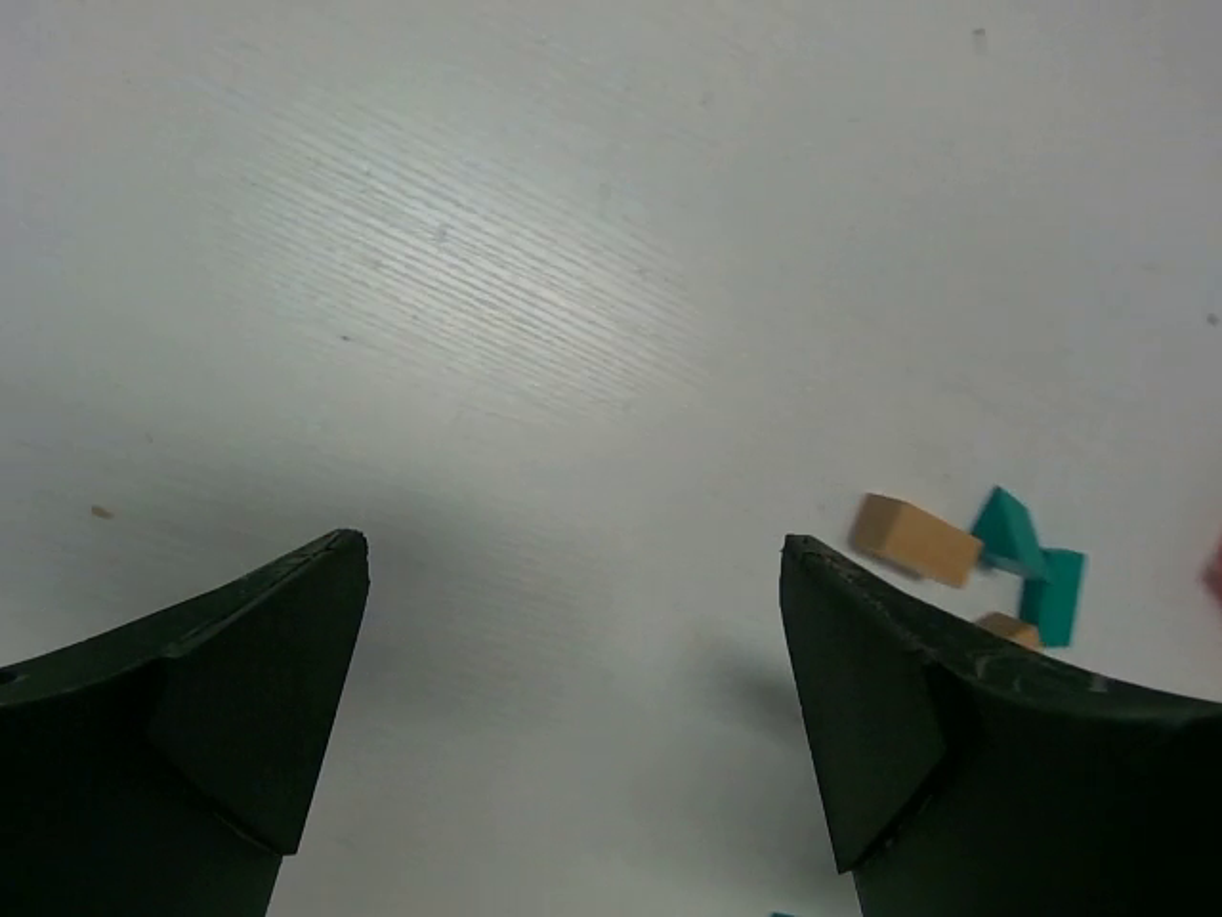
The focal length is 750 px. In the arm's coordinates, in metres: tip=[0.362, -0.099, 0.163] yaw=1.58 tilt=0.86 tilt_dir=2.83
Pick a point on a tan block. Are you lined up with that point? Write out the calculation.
Tan block: pixel (898, 533)
Spot straight below the gripper: (453, 480)
Gap right in the image: about 0.187 m
Gap up in the image: about -0.027 m
Image right, in the arm's axes = (cos(yaw), sin(yaw)) = (cos(1.58), sin(1.58)) = (-0.009, 1.000)
Image up, in the arm's axes = (-sin(yaw), cos(yaw)) = (-1.000, -0.009)
Move = gap right * image right + gap up * image up = 0.187 * (-0.009, 1.000) + (-0.027) * (-1.000, -0.009) = (0.025, 0.187) m
Target = tip + move = (0.362, -0.099) + (0.025, 0.187) = (0.387, 0.088) m
Length of the move = sqrt(0.025^2 + 0.187^2) = 0.189 m
Lined up (within 0.02 m)? 0.189 >= 0.02, so no
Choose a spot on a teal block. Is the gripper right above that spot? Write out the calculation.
Teal block: pixel (1051, 602)
Spot straight below the gripper: (453, 480)
Gap right in the image: about 0.292 m
Gap up in the image: about -0.070 m
Image right, in the arm's axes = (cos(yaw), sin(yaw)) = (cos(1.58), sin(1.58)) = (-0.009, 1.000)
Image up, in the arm's axes = (-sin(yaw), cos(yaw)) = (-1.000, -0.009)
Move = gap right * image right + gap up * image up = 0.292 * (-0.009, 1.000) + (-0.070) * (-1.000, -0.009) = (0.067, 0.293) m
Target = tip + move = (0.362, -0.099) + (0.067, 0.293) = (0.429, 0.194) m
Length of the move = sqrt(0.067^2 + 0.293^2) = 0.301 m
Lined up (within 0.02 m)? 0.301 >= 0.02, so no
